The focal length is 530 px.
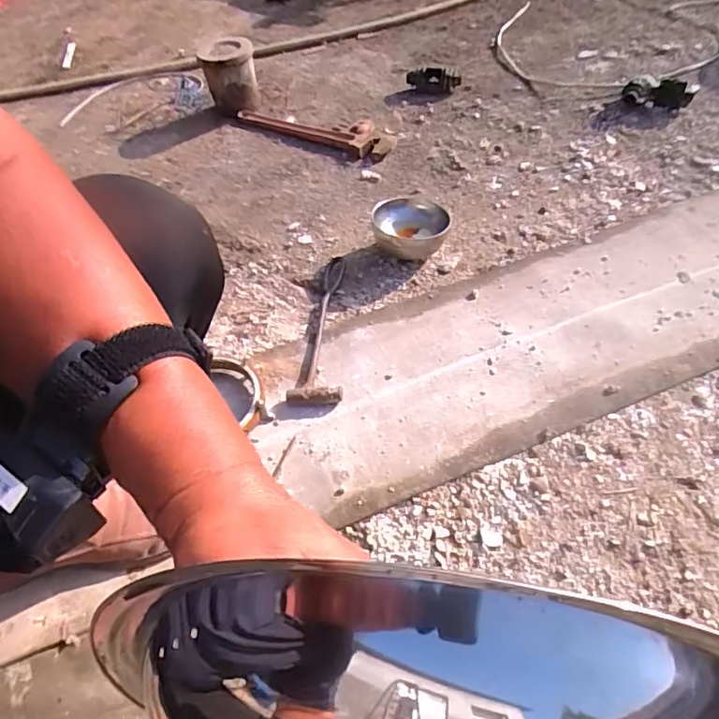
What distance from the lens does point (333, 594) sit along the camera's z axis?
173 mm

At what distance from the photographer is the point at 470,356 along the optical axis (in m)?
0.733

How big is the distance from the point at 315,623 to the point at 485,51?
4.585 feet

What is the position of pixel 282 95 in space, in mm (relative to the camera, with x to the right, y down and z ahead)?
(-206, -705, 1403)

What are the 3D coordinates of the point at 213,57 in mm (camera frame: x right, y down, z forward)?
(-350, -727, 1267)

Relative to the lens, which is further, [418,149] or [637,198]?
[418,149]

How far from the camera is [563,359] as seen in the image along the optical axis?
27.76 inches

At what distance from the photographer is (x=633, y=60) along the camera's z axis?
1.127 meters

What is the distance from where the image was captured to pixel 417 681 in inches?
6.53

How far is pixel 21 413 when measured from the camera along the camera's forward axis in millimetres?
280

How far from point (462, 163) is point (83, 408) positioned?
0.965 metres

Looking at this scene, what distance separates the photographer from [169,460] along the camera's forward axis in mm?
221

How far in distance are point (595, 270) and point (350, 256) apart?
15.70 inches

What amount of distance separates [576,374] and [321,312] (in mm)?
384

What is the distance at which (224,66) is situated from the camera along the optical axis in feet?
4.268

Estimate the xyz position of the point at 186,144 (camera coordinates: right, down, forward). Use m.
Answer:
(-0.423, -0.526, 1.287)

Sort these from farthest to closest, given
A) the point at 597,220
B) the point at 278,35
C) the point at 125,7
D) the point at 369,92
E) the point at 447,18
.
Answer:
the point at 125,7, the point at 278,35, the point at 447,18, the point at 369,92, the point at 597,220

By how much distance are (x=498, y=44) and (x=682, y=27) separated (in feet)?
1.279

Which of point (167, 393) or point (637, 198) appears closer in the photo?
point (167, 393)

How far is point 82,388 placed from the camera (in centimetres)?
22.8

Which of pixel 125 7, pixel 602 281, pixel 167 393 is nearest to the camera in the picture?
pixel 167 393

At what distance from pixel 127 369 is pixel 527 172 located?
0.928 meters
